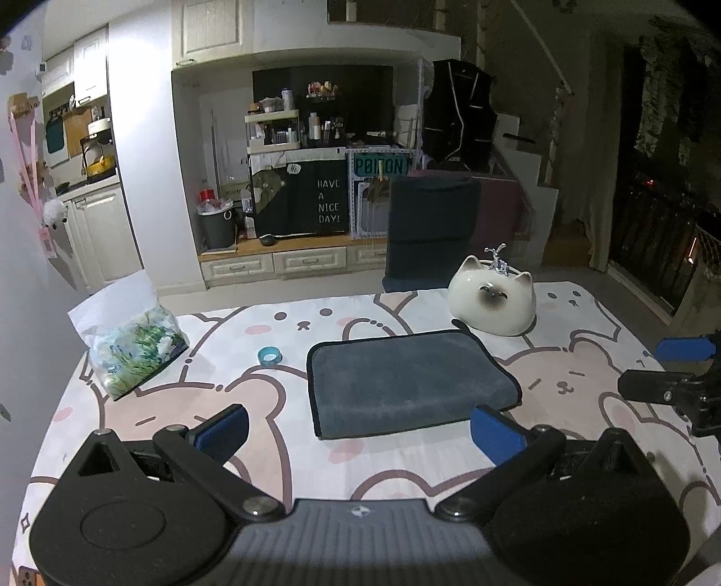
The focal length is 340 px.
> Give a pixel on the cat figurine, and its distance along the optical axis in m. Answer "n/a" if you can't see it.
(494,299), 0.56 m
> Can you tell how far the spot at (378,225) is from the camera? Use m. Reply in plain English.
The camera is 2.13 m from the spot at (378,225).
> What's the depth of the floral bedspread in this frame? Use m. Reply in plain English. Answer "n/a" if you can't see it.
n/a
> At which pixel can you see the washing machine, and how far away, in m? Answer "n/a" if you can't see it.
n/a
